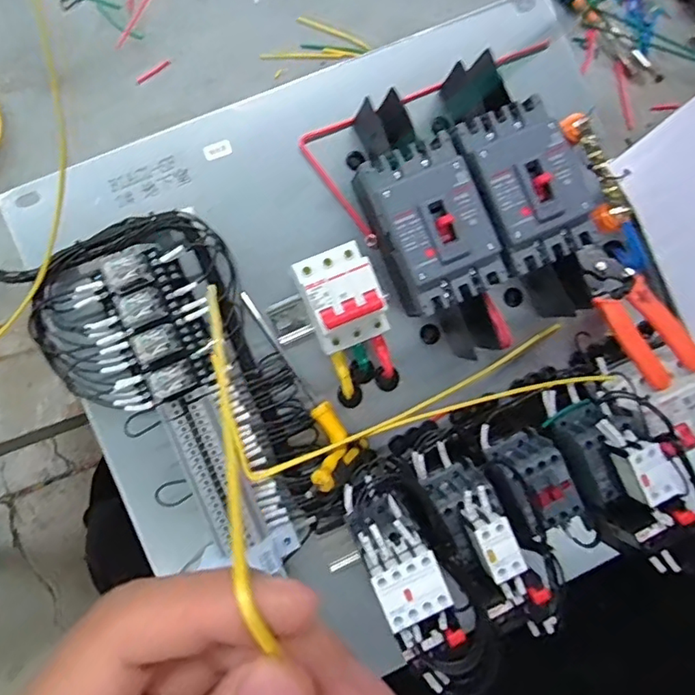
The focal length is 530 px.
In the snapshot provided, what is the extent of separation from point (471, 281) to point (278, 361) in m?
0.17

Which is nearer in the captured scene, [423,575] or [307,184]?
[423,575]

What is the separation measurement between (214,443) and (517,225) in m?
0.29

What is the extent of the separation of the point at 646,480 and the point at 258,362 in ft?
0.98

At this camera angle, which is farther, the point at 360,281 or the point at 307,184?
the point at 307,184

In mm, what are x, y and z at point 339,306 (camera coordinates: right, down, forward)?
(-7, -32, 401)

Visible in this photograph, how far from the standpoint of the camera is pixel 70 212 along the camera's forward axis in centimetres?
42.8

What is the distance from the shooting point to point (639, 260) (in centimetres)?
48.9

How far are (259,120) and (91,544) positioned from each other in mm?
458

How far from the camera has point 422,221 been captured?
41.1 centimetres

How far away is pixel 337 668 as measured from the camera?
140 mm

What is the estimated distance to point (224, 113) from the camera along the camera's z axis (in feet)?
1.46

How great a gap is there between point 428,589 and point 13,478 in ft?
3.19

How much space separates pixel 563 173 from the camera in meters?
0.42

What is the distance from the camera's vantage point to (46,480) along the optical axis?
40.01 inches

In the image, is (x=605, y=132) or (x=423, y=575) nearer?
(x=423, y=575)

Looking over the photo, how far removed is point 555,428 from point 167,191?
14.85 inches

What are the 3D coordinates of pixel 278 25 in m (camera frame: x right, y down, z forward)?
(-0.078, -0.366, 0.575)

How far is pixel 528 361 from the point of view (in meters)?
0.50

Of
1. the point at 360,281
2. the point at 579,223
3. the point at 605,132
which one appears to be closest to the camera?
the point at 360,281

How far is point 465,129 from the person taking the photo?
42.1cm

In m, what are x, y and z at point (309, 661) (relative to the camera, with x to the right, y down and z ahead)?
(-0.010, 0.076, 0.137)

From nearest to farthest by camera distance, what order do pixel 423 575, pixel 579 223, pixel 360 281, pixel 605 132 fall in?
pixel 423 575, pixel 360 281, pixel 579 223, pixel 605 132
